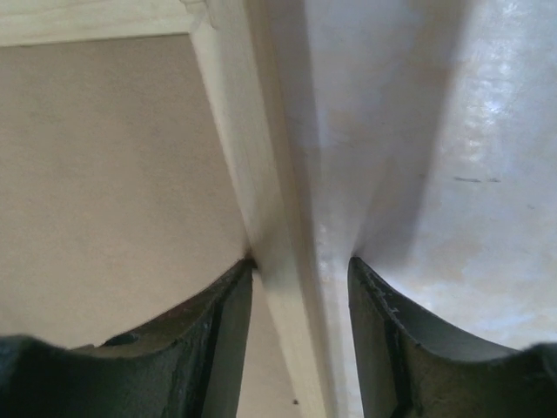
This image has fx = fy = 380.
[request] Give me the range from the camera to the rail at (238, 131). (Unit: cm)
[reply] Estimated at 11.2 cm.
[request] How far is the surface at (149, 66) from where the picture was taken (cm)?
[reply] 11.0 cm, roughly.
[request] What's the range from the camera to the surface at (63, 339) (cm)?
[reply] Its depth is about 24.8 cm.
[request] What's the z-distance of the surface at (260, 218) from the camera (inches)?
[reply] I'd estimate 5.2 in.
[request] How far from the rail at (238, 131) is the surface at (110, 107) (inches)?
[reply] About 1.7 in.
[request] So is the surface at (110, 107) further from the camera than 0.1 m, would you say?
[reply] Yep
